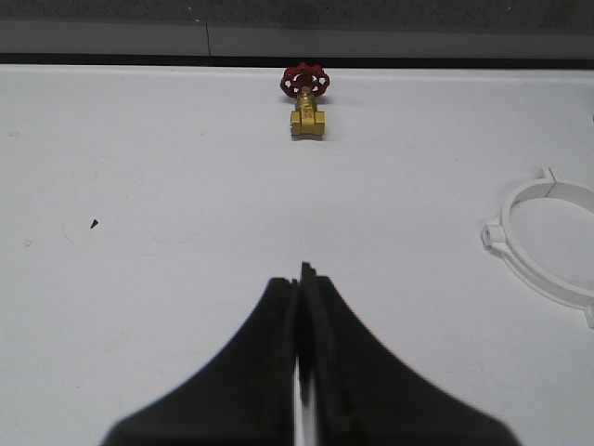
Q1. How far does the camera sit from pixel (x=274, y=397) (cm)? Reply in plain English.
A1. Close to 6.7 cm.

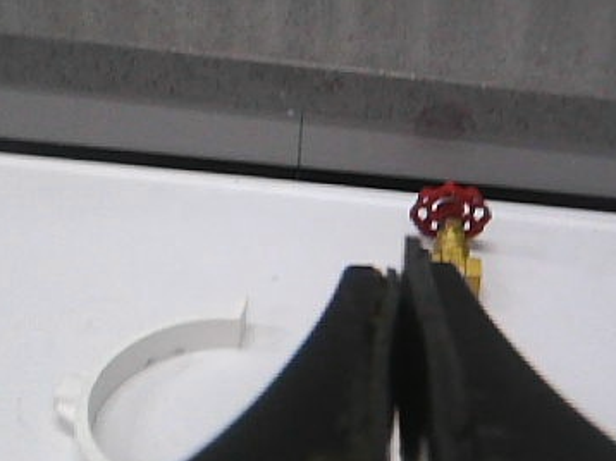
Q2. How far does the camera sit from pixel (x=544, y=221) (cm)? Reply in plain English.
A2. Close to 59.1 cm.

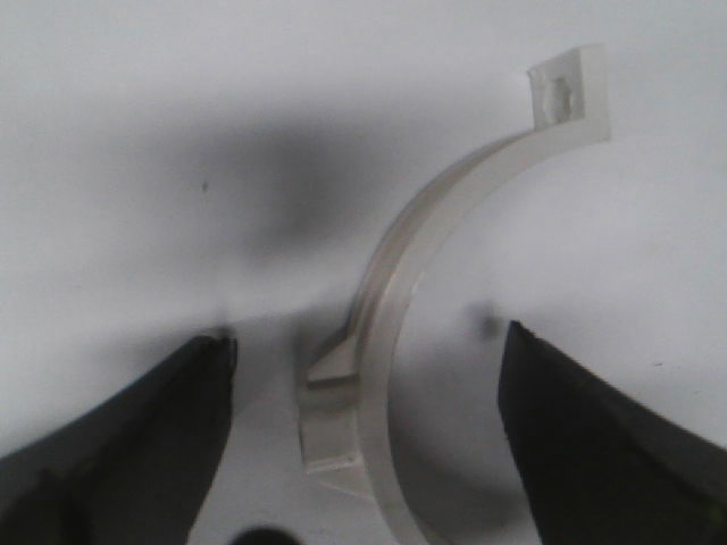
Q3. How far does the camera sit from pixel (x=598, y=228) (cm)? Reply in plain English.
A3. Close to 13.8 cm.

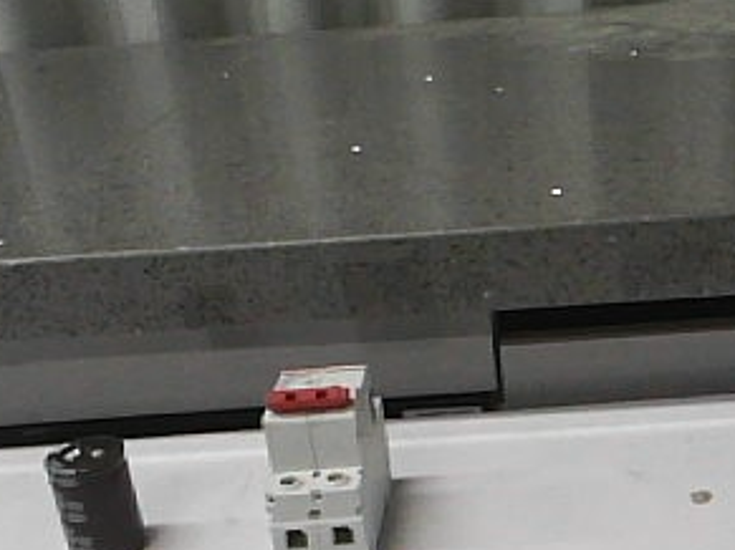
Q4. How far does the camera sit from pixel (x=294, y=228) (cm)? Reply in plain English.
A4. Close to 58.4 cm.

